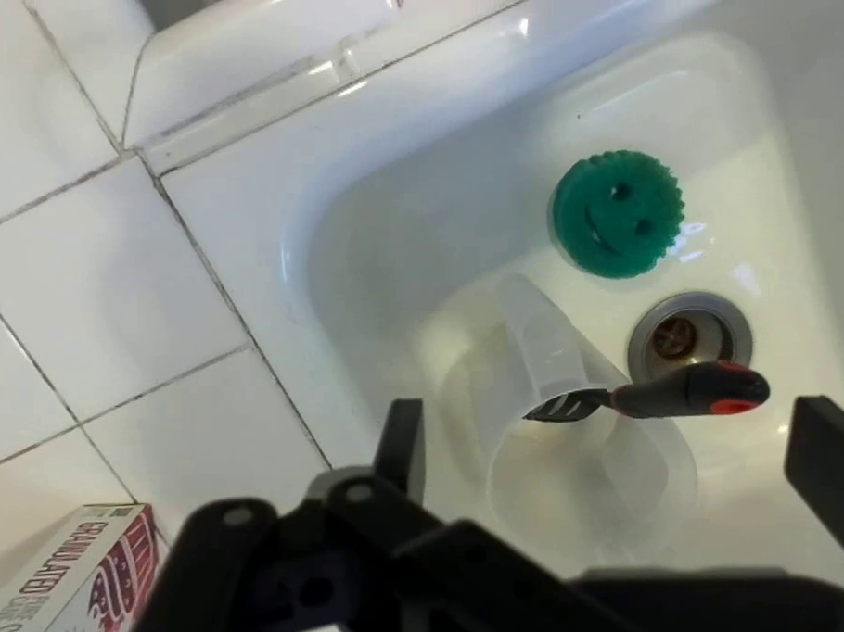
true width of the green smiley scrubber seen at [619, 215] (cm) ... 10.3
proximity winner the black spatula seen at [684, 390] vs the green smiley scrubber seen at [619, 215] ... black spatula
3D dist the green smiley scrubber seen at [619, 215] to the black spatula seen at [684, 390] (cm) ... 25.6
